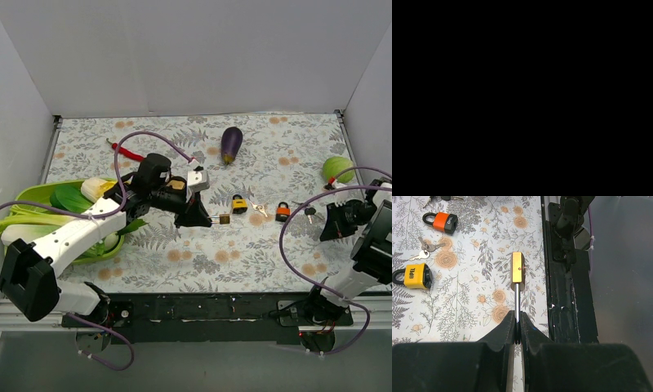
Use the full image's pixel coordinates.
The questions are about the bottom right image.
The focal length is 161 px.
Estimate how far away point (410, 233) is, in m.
0.346
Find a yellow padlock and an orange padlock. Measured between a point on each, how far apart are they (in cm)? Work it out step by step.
Yellow padlock: pixel (416, 275), depth ≈ 29.6 cm
Orange padlock: pixel (443, 222), depth ≈ 35.1 cm
Difference across the image ≈ 12.6 cm
Depth difference = 35.1 - 29.6 = 5.5 cm
Distance = √(difference across the image² + depth difference²) = √(12.6² + 5.5²) = 13.7 cm
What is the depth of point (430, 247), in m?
0.346
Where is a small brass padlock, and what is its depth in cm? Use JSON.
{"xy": [517, 268], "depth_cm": 12.7}
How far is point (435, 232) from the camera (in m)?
0.362
